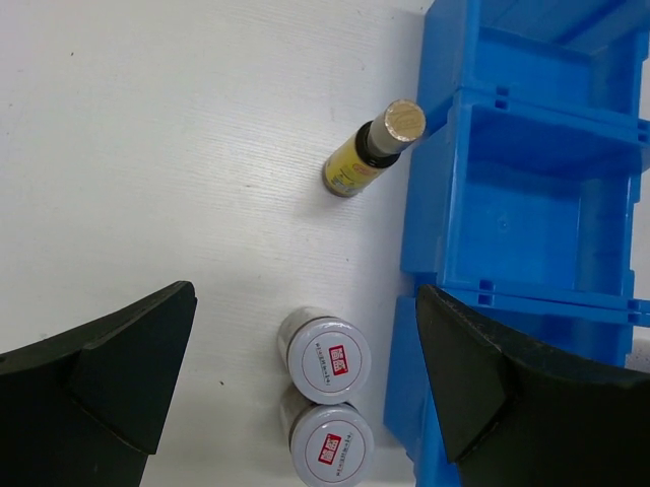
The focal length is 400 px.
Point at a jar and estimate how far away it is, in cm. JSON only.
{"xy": [323, 350], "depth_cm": 28.6}
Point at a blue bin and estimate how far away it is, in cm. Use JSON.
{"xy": [524, 190], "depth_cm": 43.0}
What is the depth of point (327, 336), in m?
0.287
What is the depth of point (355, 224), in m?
0.394
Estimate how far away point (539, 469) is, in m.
0.069
